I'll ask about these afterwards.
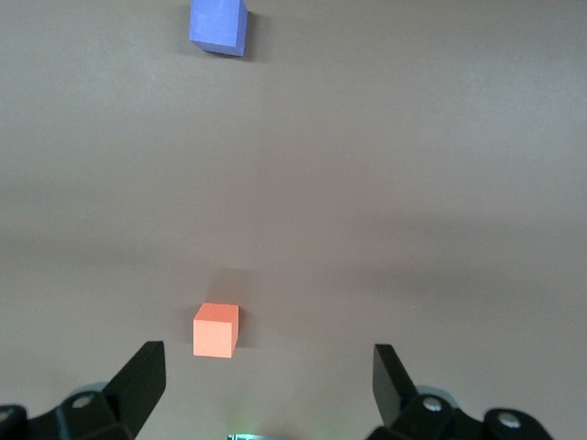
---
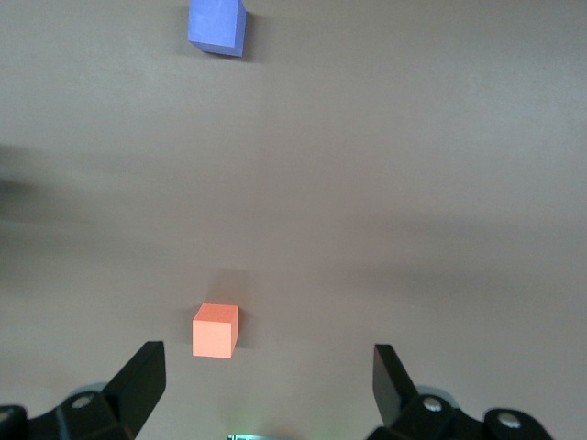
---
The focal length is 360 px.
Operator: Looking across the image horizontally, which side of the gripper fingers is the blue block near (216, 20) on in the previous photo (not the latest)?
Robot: left
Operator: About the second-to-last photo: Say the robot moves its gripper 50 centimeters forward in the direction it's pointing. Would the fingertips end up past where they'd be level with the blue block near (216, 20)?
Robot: yes
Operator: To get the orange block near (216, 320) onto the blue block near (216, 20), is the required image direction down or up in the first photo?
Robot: up
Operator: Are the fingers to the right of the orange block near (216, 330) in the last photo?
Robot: yes
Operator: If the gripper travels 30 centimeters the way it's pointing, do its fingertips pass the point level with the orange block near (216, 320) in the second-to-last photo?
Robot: no
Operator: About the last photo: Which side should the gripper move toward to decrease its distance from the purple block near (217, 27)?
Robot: left
